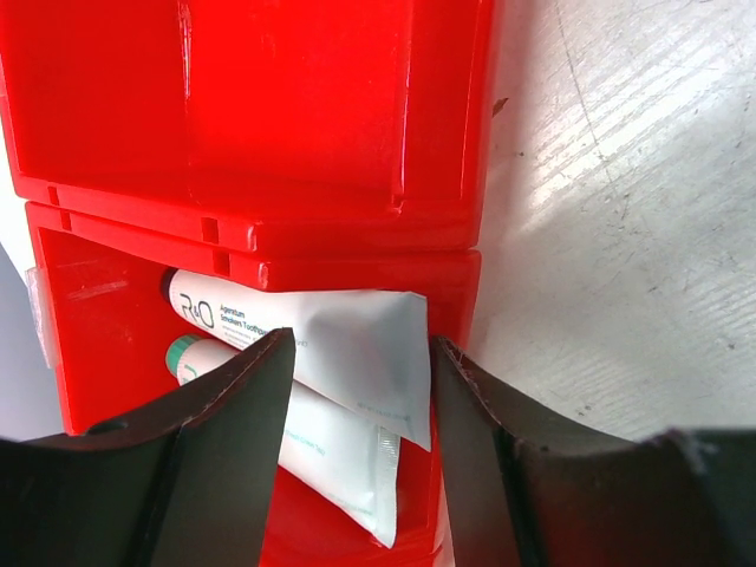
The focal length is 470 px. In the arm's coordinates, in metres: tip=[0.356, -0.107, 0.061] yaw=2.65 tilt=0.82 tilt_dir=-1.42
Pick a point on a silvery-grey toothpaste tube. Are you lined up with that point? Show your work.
Silvery-grey toothpaste tube: at (337, 451)
Where the gripper would land if lowered straight down: (359, 342)
Error right in the image ≈ -0.011 m
Error up in the image ≈ -0.045 m
Image right, in the arm's axes = (cos(yaw), sin(yaw)) = (cos(2.65), sin(2.65)) = (-0.882, 0.472)
Image up, in the arm's axes = (-sin(yaw), cos(yaw)) = (-0.472, -0.882)
Move = error right × image right + error up × image up = -0.011 × (-0.882, 0.472) + (-0.045) × (-0.472, -0.882) = (0.031, 0.034) m
New position = tip + move = (0.356, -0.107) + (0.031, 0.034) = (0.387, -0.073) m
Distance to move = √(0.031² + 0.034²) = 0.046 m
Lined up (within 0.02 m)? 0.046 ≥ 0.02, so no
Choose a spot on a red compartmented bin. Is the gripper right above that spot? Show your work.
Red compartmented bin: at (279, 129)
Where the gripper would land if lowered straight down: (359, 342)
Error right in the image ≈ -0.070 m
Error up in the image ≈ 0.070 m
Image right, in the arm's axes = (cos(yaw), sin(yaw)) = (cos(2.65), sin(2.65)) = (-0.882, 0.472)
Image up, in the arm's axes = (-sin(yaw), cos(yaw)) = (-0.472, -0.882)
Move = error right × image right + error up × image up = -0.070 × (-0.882, 0.472) + 0.070 × (-0.472, -0.882) = (0.029, -0.095) m
New position = tip + move = (0.356, -0.107) + (0.029, -0.095) = (0.385, -0.202) m
Distance to move = √(0.029² + (-0.095)²) = 0.099 m
Lined up (within 0.02 m)? 0.099 ≥ 0.02, so no
